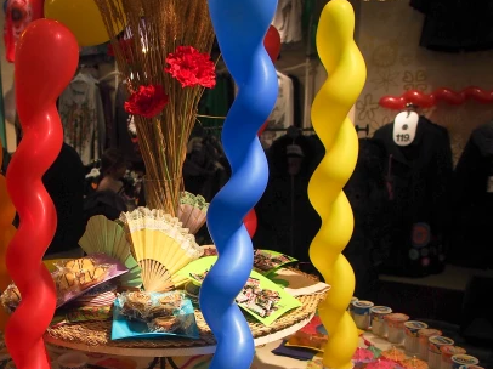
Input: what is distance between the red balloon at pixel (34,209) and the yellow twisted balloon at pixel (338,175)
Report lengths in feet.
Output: 2.2
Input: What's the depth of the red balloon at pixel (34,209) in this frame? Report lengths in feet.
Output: 4.8
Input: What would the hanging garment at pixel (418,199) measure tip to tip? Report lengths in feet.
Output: 2.2
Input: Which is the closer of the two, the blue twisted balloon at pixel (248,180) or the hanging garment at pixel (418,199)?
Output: blue twisted balloon
